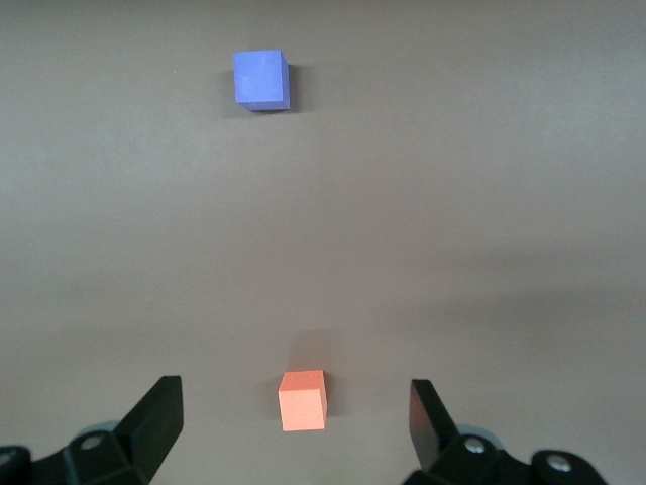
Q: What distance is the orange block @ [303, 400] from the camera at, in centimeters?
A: 55.5 cm
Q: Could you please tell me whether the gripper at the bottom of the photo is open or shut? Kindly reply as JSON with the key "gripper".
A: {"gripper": "open"}
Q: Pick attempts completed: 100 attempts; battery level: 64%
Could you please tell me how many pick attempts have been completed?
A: 100 attempts
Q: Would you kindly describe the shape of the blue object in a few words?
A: Roughly a cube
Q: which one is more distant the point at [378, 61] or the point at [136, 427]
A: the point at [378, 61]
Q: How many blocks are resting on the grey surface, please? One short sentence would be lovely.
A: There are two blocks on the surface.
